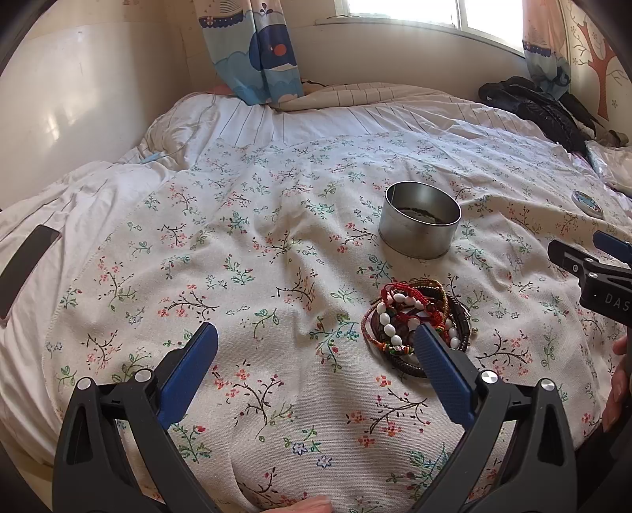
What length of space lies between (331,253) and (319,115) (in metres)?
0.680

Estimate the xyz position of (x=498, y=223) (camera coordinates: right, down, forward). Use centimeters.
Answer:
(26.2, -4.7, 27.1)

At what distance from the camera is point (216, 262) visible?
0.274 m

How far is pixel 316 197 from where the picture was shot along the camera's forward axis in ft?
1.172

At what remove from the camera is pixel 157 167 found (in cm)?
44.8

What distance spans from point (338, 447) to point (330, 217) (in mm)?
261

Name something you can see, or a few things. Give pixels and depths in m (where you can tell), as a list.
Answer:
- floral bedspread [277, 253]: 0.305 m
- open round metal tin [419, 219]
- dark phone [24, 268]

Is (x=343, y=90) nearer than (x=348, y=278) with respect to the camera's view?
No

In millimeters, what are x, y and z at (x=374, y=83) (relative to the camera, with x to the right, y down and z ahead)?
(264, -762, 843)

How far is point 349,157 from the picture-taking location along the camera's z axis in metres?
0.463

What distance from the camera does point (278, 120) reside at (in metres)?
0.751

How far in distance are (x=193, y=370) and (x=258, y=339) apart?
0.372ft

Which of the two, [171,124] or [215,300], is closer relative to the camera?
[215,300]

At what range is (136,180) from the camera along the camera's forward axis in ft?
1.140

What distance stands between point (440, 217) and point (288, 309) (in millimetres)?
234

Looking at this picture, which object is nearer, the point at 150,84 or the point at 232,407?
the point at 232,407

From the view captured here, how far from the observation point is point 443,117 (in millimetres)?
617

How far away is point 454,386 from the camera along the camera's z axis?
6.6 centimetres
